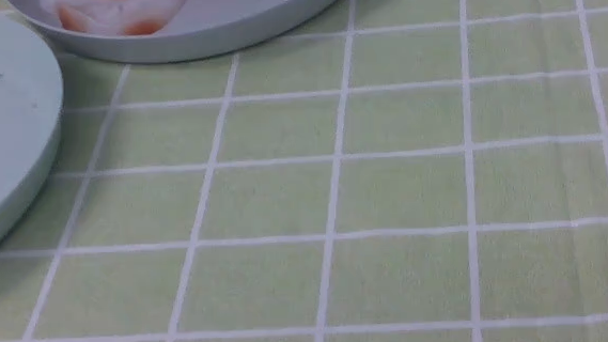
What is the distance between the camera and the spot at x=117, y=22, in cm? 47.0cm.
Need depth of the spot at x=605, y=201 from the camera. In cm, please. 34.8cm.
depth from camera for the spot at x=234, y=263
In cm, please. 35.0cm.
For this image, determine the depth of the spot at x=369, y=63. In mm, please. 427mm.
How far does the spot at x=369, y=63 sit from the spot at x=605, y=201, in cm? 12.7cm.
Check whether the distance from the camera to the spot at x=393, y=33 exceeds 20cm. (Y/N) Y.
